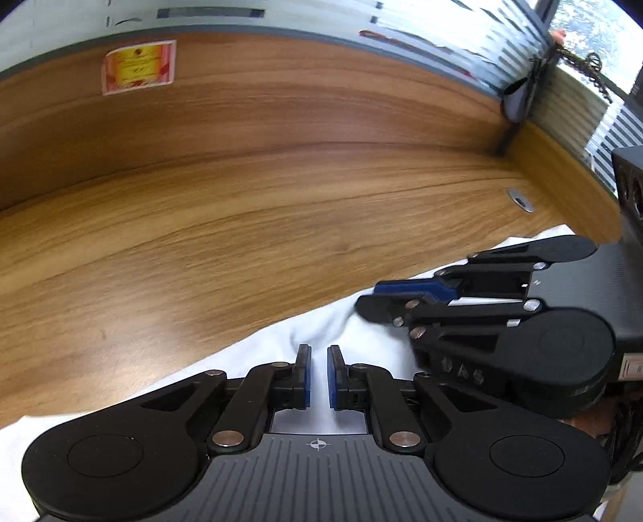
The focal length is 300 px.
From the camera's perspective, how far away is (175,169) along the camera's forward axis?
0.880 ft

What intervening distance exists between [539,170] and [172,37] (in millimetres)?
689

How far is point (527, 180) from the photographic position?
52.9cm

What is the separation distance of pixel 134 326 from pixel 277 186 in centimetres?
18.7

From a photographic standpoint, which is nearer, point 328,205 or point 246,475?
point 246,475

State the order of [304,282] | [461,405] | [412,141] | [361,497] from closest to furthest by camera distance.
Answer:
1. [361,497]
2. [461,405]
3. [304,282]
4. [412,141]

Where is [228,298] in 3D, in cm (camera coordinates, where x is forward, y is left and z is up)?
(20.0, 6.0, -1.6)

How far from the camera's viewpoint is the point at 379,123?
14.52 inches

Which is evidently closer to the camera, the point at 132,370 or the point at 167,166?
the point at 132,370

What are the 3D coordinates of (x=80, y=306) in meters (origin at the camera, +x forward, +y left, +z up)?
(0.165, 0.169, -0.022)

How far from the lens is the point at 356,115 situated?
1.121 feet

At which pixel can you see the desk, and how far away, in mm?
(241,225), 245 mm

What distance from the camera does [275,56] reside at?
23.9cm

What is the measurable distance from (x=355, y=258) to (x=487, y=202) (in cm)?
28.7

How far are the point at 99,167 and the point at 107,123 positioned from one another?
0.05 meters

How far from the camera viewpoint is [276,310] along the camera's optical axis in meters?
0.20

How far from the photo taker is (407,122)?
1.273ft

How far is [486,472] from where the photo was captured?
1.66 inches
